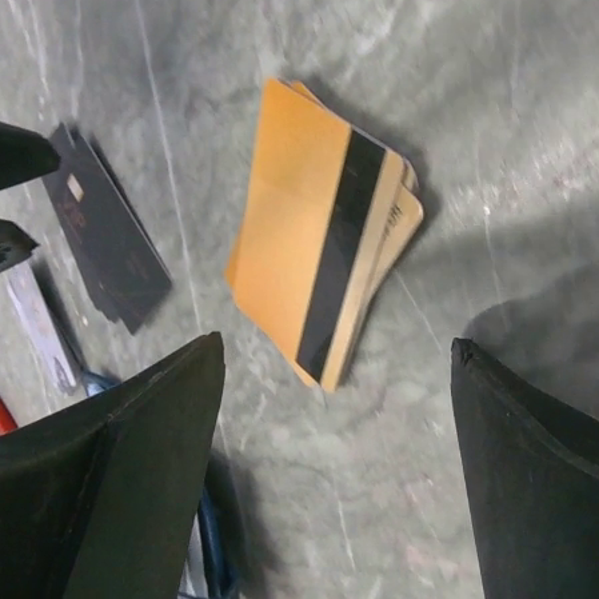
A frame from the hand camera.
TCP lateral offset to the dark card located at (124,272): 10.6 centimetres to the left
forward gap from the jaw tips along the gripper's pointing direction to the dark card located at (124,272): 9.7 centimetres
